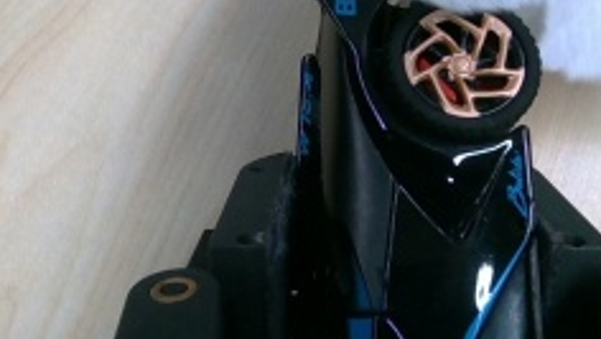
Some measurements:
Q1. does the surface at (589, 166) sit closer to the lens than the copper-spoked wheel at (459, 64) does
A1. Nope.

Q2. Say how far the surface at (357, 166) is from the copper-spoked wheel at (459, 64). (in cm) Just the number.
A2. 2.0

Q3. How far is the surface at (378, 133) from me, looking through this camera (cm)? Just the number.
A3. 7.7

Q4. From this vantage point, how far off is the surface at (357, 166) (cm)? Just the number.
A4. 7.8

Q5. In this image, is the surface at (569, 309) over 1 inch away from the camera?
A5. Yep.

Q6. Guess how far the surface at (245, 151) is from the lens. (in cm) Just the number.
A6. 14.2

